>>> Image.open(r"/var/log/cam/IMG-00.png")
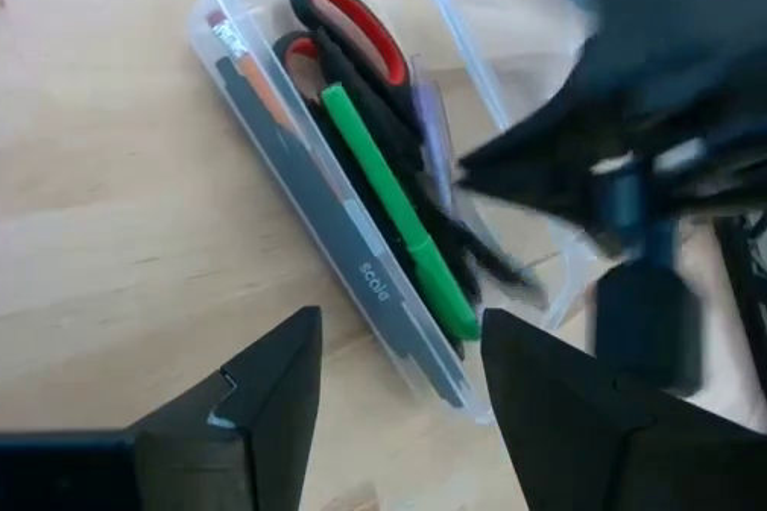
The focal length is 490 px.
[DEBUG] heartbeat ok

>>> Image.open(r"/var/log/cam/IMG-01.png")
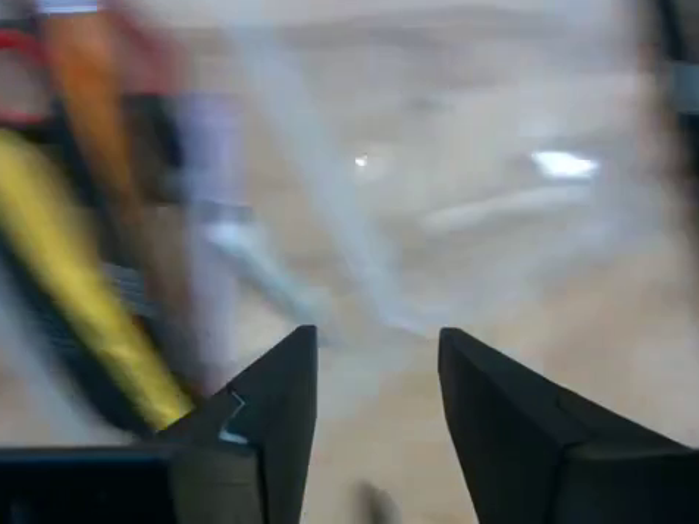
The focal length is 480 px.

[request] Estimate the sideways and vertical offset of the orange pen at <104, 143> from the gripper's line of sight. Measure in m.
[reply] 0.095m left and 0.038m up
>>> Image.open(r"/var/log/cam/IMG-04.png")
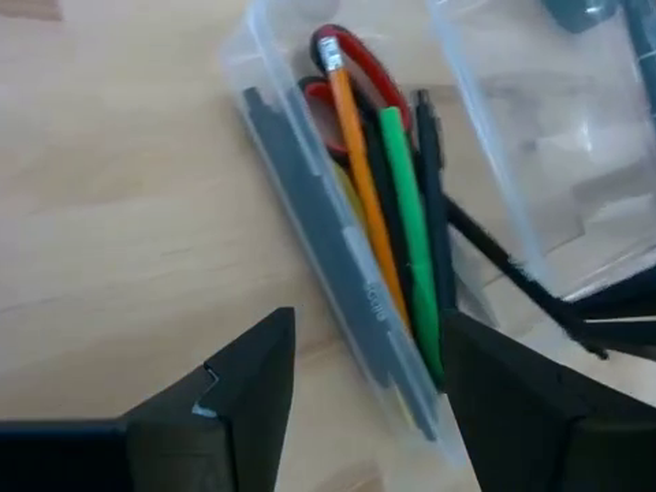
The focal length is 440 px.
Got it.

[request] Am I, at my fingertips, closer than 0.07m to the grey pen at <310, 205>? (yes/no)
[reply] no
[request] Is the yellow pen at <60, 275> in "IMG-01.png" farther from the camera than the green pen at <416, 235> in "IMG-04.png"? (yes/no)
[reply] no
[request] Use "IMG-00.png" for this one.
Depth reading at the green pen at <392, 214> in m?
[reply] 0.199m
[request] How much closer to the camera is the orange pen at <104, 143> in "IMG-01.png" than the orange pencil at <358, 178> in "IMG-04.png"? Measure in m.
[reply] 0.029m
